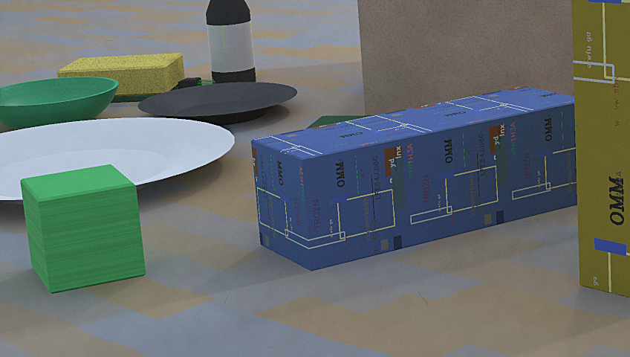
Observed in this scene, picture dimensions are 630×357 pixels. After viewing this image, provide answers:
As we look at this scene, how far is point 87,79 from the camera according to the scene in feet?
4.244

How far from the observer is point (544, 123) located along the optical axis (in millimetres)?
856

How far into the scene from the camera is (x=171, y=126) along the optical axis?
113.6cm

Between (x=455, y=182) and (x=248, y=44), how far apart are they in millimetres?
567

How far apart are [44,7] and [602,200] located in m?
1.536

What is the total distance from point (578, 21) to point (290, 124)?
50.5cm

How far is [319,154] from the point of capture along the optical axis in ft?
2.570

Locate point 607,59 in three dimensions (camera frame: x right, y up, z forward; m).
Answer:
(0.147, 0.060, 0.689)

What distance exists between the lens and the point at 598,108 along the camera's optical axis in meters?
0.700

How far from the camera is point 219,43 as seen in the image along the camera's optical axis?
1.354 meters

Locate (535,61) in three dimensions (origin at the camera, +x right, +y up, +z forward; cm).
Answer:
(16.5, 8.7, 102.5)

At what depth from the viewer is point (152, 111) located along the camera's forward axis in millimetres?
1211

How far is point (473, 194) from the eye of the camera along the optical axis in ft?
2.757

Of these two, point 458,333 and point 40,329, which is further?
point 40,329

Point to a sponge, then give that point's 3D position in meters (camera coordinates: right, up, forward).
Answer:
(132, 74), at (-0.175, 0.100, 1.319)

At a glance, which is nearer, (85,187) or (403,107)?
(85,187)

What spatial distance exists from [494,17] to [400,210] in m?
0.263
